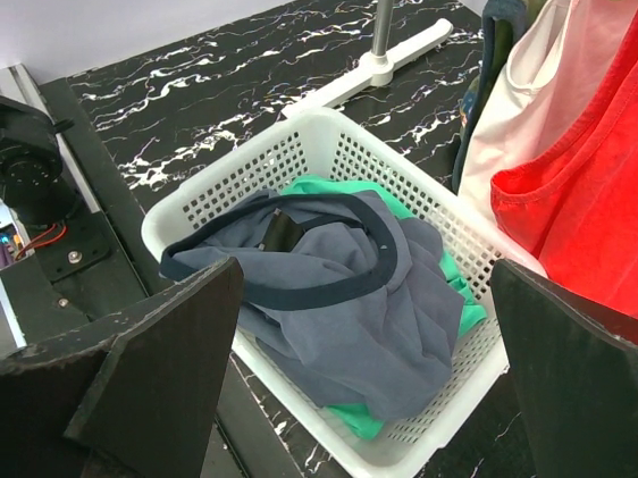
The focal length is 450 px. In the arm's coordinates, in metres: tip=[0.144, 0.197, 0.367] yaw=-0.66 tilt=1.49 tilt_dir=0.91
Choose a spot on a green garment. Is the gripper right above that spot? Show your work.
Green garment: pixel (354, 414)
Going straight down, the gripper lands at: (345, 426)
Offset right in the picture ≈ 0.009 m
Offset up in the picture ≈ 0.012 m
Picture right, in the arm's axes = (cos(yaw), sin(yaw)) = (cos(-0.66), sin(-0.66)) = (0.790, -0.613)
Picture up, in the arm's axes = (-sin(yaw), cos(yaw)) = (0.613, 0.790)
Move = offset right × picture right + offset up × picture up = 0.009 × (0.790, -0.613) + 0.012 × (0.613, 0.790) = (0.014, 0.004) m
Target = tip + move = (0.144, 0.197) + (0.014, 0.004) = (0.158, 0.201) m
Distance to move = √(0.014² + 0.004²) = 0.015 m
Lined up (within 0.02 m)? 0.015 < 0.02, so yes
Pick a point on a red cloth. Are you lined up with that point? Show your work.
Red cloth: pixel (619, 208)
Going straight down, the gripper lands at: (345, 426)
Offset right in the picture ≈ 0.219 m
Offset up in the picture ≈ 0.141 m
Picture right, in the arm's axes = (cos(yaw), sin(yaw)) = (cos(-0.66), sin(-0.66)) = (0.790, -0.613)
Picture up, in the arm's axes = (-sin(yaw), cos(yaw)) = (0.613, 0.790)
Move = offset right × picture right + offset up × picture up = 0.219 × (0.790, -0.613) + 0.141 × (0.613, 0.790) = (0.259, -0.023) m
Target = tip + move = (0.144, 0.197) + (0.259, -0.023) = (0.403, 0.174) m
Distance to move = √(0.259² + (-0.023)²) = 0.260 m
Lined up (within 0.02 m)? 0.260 ≥ 0.02, so no
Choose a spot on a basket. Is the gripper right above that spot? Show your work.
Basket: pixel (319, 142)
Going straight down, the gripper lands at: (345, 426)
Offset right in the picture ≈ -0.041 m
Offset up in the picture ≈ 0.323 m
Picture right, in the arm's axes = (cos(yaw), sin(yaw)) = (cos(-0.66), sin(-0.66)) = (0.790, -0.613)
Picture up, in the arm's axes = (-sin(yaw), cos(yaw)) = (0.613, 0.790)
Move = offset right × picture right + offset up × picture up = -0.041 × (0.790, -0.613) + 0.323 × (0.613, 0.790) = (0.166, 0.280) m
Target = tip + move = (0.144, 0.197) + (0.166, 0.280) = (0.310, 0.477) m
Distance to move = √(0.166² + 0.280²) = 0.326 m
Lined up (within 0.02 m)? 0.326 ≥ 0.02, so no
